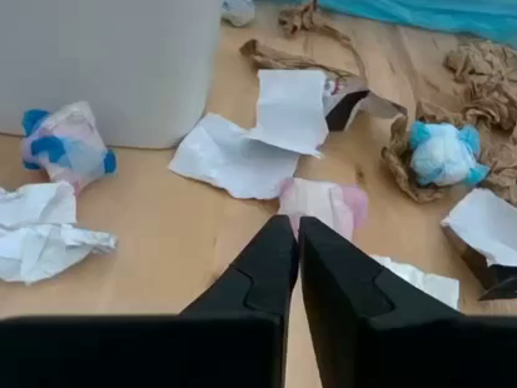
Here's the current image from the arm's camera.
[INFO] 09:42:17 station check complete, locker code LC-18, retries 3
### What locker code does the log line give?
The log line gives the locker code LC-18.

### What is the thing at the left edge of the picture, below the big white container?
A crumpled white piece of paper

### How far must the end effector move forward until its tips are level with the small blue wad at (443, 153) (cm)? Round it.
17

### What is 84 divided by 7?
12

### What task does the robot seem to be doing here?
It seems to be picking up crumpled scraps and wads scattered on a table.

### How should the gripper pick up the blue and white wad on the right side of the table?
Close the jaws gently around its middle so it is held without being squashed flat.

